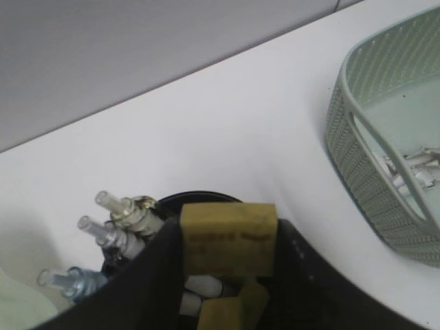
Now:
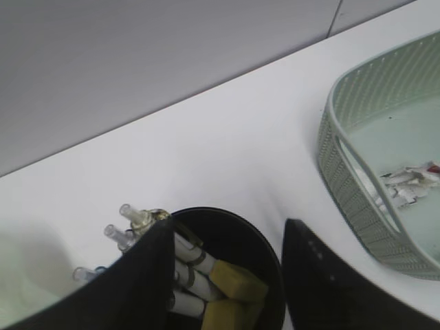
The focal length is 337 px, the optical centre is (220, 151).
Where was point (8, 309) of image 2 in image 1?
out of view
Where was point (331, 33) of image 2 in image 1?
[340, 6]
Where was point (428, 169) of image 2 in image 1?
out of view
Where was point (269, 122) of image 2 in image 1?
[273, 102]
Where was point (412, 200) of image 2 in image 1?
[431, 184]
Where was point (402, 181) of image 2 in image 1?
[420, 163]
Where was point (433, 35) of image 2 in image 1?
out of view
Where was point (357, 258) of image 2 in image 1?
[369, 247]
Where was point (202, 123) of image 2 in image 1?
[200, 105]
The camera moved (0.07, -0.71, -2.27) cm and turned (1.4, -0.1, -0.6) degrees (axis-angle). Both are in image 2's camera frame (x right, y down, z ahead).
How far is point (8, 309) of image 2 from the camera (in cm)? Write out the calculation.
In image 1: out of view, so can't triangulate
Depth by eye ≈ 24.7 cm
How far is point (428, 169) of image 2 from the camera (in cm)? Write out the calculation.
In image 1: out of view, so can't triangulate
Depth by eye ≈ 28.1 cm
